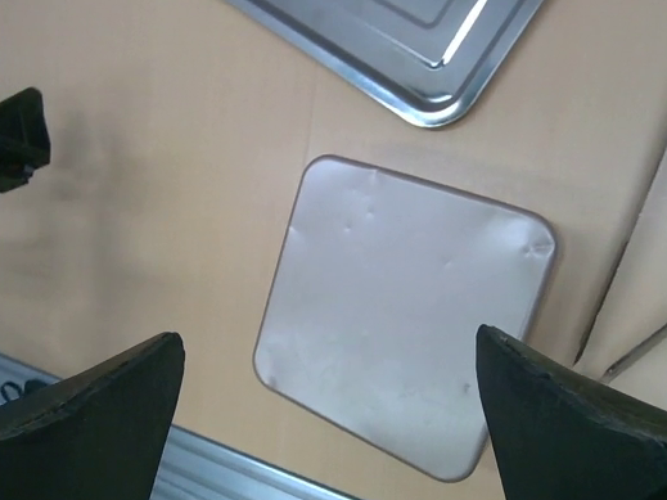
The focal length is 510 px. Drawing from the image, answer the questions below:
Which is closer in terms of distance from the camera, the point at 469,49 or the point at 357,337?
the point at 357,337

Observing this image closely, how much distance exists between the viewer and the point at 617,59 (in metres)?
0.332

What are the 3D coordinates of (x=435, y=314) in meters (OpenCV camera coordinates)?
(0.065, 0.041, 0.322)

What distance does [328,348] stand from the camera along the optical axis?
359mm

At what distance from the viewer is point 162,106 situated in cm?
53.1

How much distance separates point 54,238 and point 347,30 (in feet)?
1.415

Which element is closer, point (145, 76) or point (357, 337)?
point (357, 337)

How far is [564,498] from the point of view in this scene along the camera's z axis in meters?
0.086

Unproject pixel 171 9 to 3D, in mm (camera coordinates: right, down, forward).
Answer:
(-163, -242, 525)

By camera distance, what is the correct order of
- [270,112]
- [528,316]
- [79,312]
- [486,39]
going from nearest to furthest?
[528,316], [486,39], [270,112], [79,312]

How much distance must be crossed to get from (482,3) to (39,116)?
1.379 ft

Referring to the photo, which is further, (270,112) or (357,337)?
(270,112)

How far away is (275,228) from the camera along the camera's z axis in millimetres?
462

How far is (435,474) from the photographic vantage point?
321 millimetres

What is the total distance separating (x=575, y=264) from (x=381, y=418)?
0.169 metres

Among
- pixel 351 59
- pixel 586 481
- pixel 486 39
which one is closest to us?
pixel 586 481

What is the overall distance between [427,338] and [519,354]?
0.213 m

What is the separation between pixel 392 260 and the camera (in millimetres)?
337

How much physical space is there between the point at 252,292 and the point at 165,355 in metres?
0.342

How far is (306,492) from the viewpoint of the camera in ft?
1.462

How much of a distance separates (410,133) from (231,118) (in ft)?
0.594

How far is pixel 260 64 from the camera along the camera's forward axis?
472 mm

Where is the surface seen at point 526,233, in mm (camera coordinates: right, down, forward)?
(113, -10, 296)
